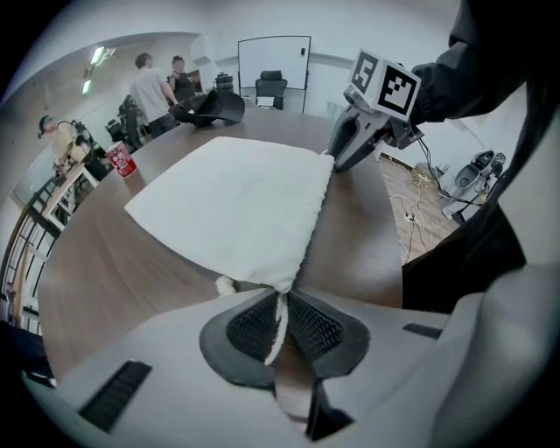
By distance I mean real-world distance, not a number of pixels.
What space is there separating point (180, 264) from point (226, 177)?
137 millimetres

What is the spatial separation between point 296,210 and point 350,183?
0.133 metres

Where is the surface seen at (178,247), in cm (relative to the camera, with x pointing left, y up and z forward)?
(11.3, -2.7, 12.2)

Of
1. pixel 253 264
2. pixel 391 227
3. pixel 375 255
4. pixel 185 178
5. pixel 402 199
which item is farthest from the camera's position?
pixel 402 199

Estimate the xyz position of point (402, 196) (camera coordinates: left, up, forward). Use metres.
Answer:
(-1.710, 0.373, 1.460)

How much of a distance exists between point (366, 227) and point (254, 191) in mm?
158

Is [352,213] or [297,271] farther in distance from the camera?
[352,213]

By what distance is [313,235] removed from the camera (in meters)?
0.148

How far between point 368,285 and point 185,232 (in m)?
0.209

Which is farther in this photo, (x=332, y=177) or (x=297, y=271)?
(x=332, y=177)

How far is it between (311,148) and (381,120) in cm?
16.5

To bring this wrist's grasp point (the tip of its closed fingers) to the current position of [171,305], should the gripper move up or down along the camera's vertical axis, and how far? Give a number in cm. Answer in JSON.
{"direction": "down", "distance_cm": 2.7}

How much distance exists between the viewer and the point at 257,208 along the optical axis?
0.154 meters

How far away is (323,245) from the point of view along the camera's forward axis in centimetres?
14.2

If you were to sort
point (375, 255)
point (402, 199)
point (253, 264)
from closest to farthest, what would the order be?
point (253, 264) < point (375, 255) < point (402, 199)

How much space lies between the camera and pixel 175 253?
4.83 inches

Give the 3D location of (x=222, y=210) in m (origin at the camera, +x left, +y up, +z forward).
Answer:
(0.070, 0.015, 0.151)

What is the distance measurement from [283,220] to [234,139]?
0.820 ft

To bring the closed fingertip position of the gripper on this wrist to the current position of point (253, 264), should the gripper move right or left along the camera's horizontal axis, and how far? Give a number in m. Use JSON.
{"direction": "left", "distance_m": 0.033}

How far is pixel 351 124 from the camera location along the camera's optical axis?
192mm

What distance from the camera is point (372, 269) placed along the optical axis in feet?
0.411

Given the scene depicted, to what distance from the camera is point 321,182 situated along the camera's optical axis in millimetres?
184

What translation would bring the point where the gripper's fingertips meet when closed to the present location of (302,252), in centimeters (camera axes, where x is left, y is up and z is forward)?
(-1.3, 2.5, 1.4)

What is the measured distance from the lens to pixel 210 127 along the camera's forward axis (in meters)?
0.367

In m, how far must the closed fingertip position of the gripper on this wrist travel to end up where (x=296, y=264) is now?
0.017

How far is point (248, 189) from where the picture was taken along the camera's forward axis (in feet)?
0.566

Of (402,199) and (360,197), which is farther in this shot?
(402,199)
